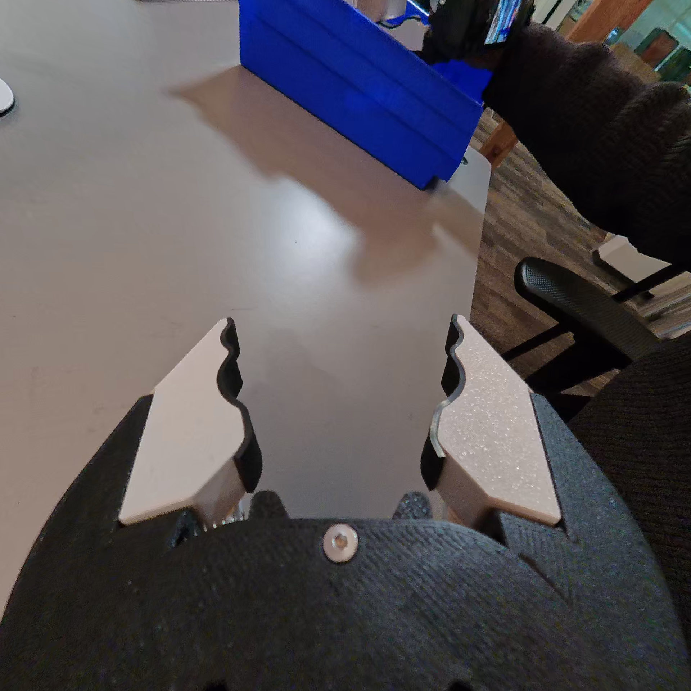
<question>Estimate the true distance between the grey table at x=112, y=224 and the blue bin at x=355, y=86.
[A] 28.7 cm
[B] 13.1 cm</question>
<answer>[A] 28.7 cm</answer>
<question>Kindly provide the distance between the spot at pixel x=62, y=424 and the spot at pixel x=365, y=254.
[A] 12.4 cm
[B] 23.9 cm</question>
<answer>[B] 23.9 cm</answer>
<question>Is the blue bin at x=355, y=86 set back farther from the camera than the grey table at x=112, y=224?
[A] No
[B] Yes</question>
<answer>[B] Yes</answer>
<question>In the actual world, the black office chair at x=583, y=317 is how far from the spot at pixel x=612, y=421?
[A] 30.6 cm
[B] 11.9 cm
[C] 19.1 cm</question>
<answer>[B] 11.9 cm</answer>
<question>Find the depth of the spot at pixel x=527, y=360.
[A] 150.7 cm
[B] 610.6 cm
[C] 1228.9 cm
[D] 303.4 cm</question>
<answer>[A] 150.7 cm</answer>
